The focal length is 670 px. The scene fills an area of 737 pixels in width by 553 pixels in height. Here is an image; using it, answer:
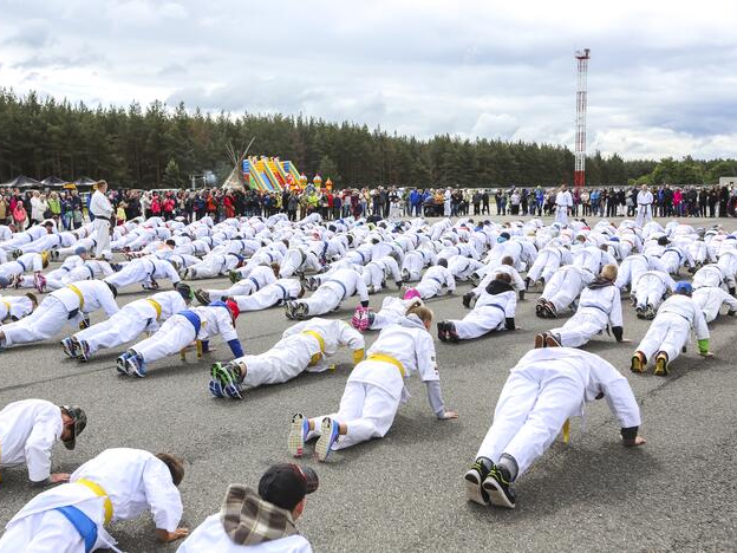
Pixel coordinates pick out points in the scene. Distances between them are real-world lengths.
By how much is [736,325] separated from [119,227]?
2000 centimetres

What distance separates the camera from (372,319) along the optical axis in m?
10.9

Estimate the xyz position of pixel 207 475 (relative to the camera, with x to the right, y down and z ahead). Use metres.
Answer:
(-1.31, 1.62, 5.43)

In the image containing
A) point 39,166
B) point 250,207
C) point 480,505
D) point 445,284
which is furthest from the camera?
point 39,166

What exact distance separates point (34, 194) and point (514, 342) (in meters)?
24.6

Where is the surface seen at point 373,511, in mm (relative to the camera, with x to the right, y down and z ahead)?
(38, 1686, 4813)

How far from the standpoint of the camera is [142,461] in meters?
4.37

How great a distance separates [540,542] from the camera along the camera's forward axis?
4342mm

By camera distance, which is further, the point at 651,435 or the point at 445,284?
the point at 445,284

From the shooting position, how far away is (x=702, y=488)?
5.14m

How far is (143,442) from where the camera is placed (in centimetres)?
618

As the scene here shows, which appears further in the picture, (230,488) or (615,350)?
(615,350)

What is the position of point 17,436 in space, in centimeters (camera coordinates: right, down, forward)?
(-267, 122, 507)

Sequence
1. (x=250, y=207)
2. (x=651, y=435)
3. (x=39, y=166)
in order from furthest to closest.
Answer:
(x=39, y=166) → (x=250, y=207) → (x=651, y=435)

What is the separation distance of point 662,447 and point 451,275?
9.33 m

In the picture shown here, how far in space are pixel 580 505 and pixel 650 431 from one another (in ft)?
6.01

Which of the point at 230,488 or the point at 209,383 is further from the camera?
the point at 209,383

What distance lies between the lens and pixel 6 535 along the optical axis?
365cm

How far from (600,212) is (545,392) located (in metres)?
36.5

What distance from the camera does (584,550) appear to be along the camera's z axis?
14.0ft

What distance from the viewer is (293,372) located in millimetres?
8000

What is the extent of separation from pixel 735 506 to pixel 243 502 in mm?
3692

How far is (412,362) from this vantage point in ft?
21.2
